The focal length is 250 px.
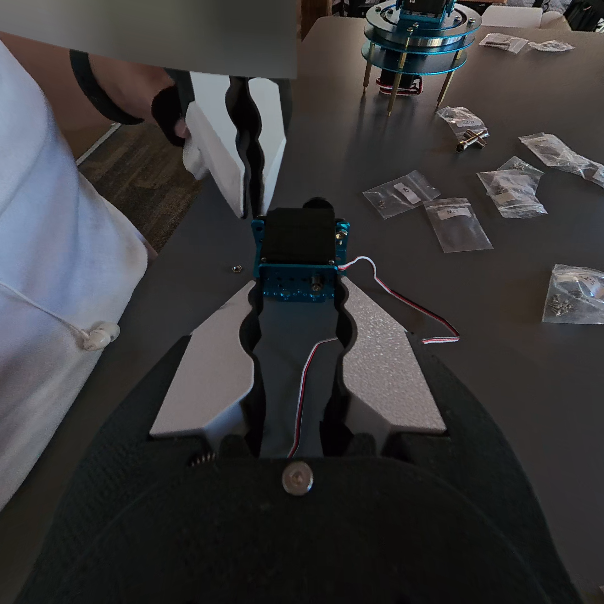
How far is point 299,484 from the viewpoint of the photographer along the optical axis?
0.175 feet

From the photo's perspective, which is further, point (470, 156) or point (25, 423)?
point (470, 156)

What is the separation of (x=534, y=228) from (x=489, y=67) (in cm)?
33.4

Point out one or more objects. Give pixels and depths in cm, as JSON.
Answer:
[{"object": "black servo", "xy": [299, 232], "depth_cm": 14.2}, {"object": "dark table", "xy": [484, 371], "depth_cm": 16.5}, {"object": "cross wrench", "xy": [470, 139], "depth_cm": 27.5}, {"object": "blue metal bracket", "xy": [297, 284], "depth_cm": 14.5}, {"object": "white shirt", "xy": [42, 245], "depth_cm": 14.9}, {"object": "loose nut", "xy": [236, 269], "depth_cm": 20.7}]

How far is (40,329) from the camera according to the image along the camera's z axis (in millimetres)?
139

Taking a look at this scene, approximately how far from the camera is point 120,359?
0.564ft

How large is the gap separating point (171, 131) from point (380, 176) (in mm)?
192

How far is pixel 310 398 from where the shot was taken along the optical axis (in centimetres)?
15.9

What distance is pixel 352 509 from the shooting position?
0.046 m

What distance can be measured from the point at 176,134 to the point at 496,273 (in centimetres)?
26.3

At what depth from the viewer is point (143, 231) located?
5.259 feet

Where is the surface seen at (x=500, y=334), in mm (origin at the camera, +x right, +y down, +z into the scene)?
(139, 23, 177)

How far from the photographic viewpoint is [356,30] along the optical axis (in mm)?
461

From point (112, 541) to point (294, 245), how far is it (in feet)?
0.399

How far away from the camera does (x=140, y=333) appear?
0.181 meters

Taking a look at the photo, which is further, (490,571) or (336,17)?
(336,17)

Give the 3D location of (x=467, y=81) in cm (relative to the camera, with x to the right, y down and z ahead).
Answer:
(23.3, -31.1, 35.8)

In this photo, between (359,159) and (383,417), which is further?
(359,159)
